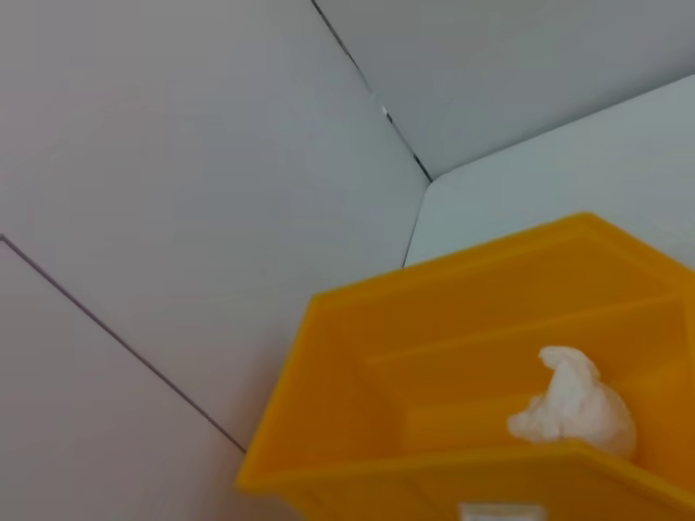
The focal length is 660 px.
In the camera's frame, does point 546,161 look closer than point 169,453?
No

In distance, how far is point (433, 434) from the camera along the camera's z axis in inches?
17.44

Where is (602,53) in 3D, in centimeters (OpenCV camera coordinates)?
(23.2, -18.6, 59.2)

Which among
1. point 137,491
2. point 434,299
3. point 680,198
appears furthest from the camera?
point 680,198

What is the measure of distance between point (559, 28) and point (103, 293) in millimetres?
454

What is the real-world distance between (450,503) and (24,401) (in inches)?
7.76

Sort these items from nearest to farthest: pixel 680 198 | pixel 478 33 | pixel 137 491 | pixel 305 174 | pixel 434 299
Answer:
1. pixel 137 491
2. pixel 434 299
3. pixel 680 198
4. pixel 305 174
5. pixel 478 33

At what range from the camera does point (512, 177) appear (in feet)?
2.039

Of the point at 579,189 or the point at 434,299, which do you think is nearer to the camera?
the point at 434,299

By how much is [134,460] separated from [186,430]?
0.122ft

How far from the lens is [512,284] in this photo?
36.3cm

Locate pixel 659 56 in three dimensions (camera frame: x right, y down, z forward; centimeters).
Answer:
(27.9, -18.1, 58.3)

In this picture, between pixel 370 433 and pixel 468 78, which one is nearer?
pixel 370 433

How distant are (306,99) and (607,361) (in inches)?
12.90

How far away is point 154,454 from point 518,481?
7.36 inches

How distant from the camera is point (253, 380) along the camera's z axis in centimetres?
42.1

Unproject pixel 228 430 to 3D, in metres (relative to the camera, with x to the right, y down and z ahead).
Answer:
(-0.066, 0.099, 0.394)

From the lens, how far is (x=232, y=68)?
1.622 feet

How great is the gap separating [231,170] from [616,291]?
0.848 feet

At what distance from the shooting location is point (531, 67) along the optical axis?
2.016ft

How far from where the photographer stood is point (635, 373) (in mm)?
373

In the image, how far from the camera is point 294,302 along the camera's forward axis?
0.477m

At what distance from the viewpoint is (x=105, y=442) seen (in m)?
0.328
